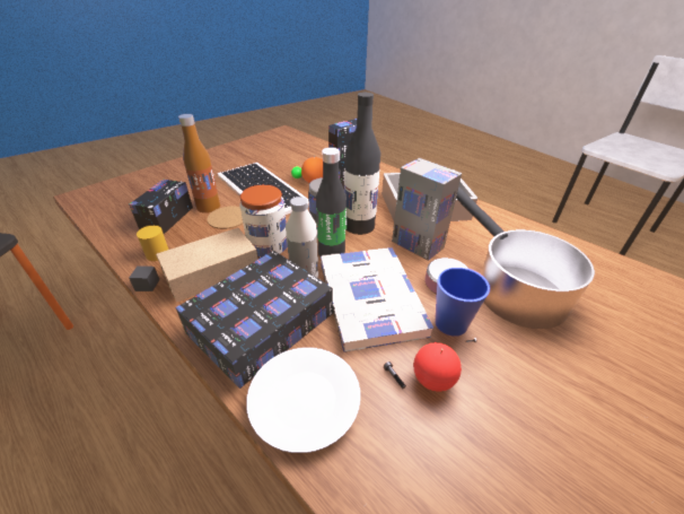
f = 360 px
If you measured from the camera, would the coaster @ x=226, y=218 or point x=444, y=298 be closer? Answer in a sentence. I'd say point x=444, y=298.
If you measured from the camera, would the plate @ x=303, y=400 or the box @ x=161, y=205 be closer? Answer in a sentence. I'd say the plate.
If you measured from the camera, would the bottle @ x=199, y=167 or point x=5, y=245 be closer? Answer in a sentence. I'd say the bottle @ x=199, y=167.
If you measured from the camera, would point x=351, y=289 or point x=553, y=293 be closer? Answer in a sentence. I'd say point x=553, y=293.
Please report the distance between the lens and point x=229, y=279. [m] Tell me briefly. Maybe 0.632 meters.
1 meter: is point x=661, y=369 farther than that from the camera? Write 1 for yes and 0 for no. 0
